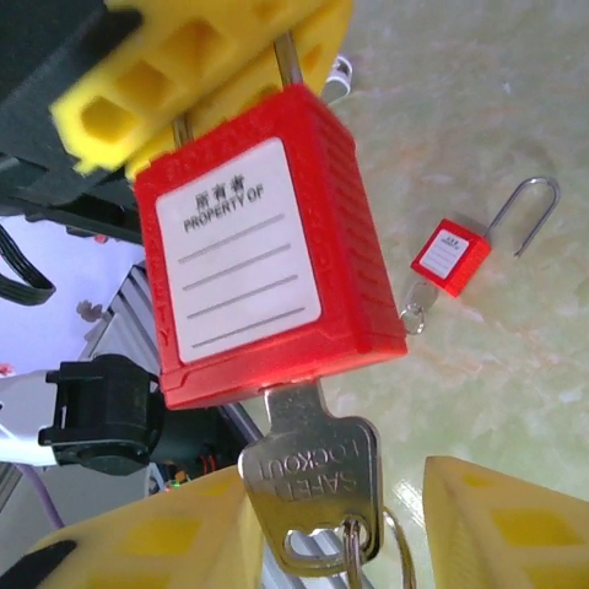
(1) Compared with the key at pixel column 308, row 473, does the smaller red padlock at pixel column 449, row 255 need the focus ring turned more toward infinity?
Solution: Yes
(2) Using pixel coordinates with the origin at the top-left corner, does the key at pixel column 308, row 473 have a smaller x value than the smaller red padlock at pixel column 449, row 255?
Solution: Yes
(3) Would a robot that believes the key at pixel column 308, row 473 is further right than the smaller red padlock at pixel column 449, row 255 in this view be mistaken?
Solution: Yes
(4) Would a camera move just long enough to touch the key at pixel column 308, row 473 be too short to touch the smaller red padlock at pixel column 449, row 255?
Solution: Yes
